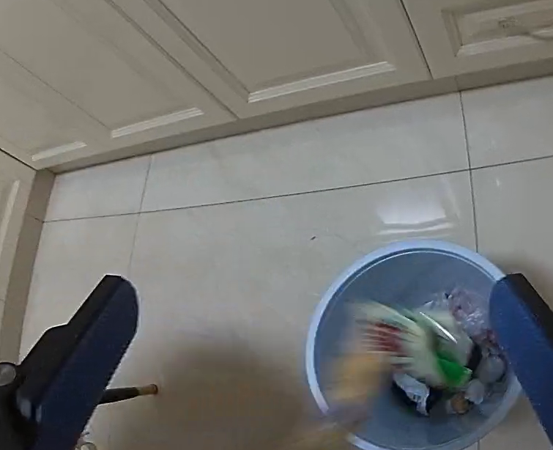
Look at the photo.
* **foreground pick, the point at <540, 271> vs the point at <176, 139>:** The point at <540, 271>.
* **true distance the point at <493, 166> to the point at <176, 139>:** 72.5 cm.
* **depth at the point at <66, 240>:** 124.2 cm.
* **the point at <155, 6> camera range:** 62.4 cm.
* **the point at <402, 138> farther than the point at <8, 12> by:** 19.3 cm.
